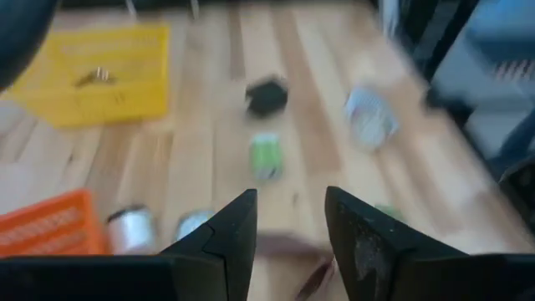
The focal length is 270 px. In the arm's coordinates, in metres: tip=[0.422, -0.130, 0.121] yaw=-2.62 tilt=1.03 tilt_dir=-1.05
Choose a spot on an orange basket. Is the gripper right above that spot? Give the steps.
Orange basket: at (53, 228)
Where the gripper would land: (284, 283)
Gap right in the picture ≈ -0.174 m
Gap up in the picture ≈ 0.031 m
Picture right, in the arm's axes = (cos(yaw), sin(yaw)) = (cos(-2.62), sin(-2.62)) = (-0.867, -0.498)
Picture up, in the arm's axes = (-sin(yaw), cos(yaw)) = (0.498, -0.867)
Move = gap right * picture right + gap up * picture up = -0.174 * (-0.867, -0.498) + 0.031 * (0.498, -0.867) = (0.166, 0.060) m
Target = tip + move = (0.422, -0.130) + (0.166, 0.060) = (0.588, -0.070) m
Distance to move = sqrt(0.166^2 + 0.060^2) = 0.177 m
Lined up (within 0.02 m)? 0.177 >= 0.02, so no
